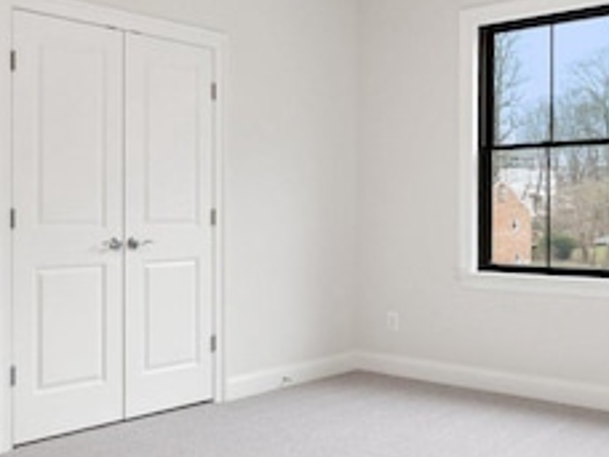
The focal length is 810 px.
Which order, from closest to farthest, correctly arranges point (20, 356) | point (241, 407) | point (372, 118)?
point (20, 356) → point (241, 407) → point (372, 118)

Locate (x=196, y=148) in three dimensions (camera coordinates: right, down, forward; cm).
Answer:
(-63, -48, 487)

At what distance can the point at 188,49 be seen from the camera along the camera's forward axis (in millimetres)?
4814

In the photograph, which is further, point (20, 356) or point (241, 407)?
point (241, 407)

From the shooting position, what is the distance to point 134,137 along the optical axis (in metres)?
4.54

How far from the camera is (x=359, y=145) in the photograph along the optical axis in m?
5.95

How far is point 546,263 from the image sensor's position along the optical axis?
5.04m

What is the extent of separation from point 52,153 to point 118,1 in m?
0.94

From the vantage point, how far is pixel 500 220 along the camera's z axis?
5.30 meters

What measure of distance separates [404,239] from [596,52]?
1785mm

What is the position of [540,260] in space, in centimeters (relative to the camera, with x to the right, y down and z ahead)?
(151, 21, 507)

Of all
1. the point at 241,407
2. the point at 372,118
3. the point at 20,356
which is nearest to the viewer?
the point at 20,356

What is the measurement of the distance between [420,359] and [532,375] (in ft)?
2.85

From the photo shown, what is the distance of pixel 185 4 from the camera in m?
4.81

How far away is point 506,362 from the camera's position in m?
5.12

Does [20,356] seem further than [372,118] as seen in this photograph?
No

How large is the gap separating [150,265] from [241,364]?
960mm

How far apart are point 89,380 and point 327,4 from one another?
3.06m

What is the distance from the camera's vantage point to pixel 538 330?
195 inches

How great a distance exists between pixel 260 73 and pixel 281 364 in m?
1.93

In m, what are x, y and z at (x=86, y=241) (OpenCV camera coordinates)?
(-1.14, 0.07, 4.33)

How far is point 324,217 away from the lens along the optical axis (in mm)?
5728
